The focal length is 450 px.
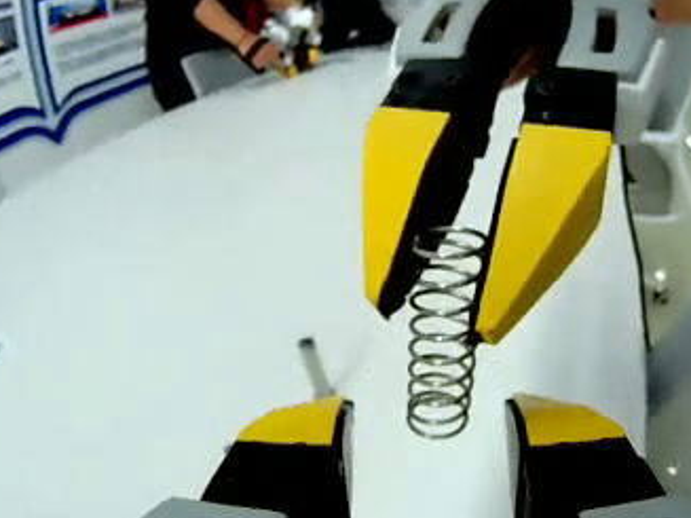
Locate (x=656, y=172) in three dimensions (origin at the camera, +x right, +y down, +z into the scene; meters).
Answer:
(0.823, -0.209, 0.971)

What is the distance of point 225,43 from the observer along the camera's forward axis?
1318 mm

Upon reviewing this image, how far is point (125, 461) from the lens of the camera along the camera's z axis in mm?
282

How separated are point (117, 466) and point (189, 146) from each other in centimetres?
73.6

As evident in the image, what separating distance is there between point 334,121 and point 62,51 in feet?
5.971

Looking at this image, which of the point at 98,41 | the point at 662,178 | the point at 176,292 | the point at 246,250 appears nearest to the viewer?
the point at 176,292

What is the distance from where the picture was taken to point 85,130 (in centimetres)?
201.6

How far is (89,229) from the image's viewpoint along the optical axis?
61.8 cm

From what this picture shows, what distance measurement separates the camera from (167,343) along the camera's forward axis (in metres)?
0.387

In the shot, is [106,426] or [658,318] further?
[658,318]

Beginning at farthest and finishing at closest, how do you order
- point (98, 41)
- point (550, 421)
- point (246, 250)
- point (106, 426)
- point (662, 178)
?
point (98, 41) → point (662, 178) → point (246, 250) → point (106, 426) → point (550, 421)

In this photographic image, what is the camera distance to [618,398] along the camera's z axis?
0.852 ft

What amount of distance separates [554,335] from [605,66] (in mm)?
276

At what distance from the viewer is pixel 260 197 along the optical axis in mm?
615

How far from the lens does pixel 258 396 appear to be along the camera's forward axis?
327 millimetres

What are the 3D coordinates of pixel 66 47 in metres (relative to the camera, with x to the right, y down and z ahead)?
(-1.463, -0.964, 1.760)

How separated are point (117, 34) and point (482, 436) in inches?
99.65

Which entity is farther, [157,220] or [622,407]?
[157,220]

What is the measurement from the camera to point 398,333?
36.2cm

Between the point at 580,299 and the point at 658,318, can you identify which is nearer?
the point at 580,299

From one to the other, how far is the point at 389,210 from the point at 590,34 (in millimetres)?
75

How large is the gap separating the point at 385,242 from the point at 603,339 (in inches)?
11.51

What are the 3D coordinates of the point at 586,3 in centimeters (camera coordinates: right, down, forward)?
(7.1, -7.6, 10.4)
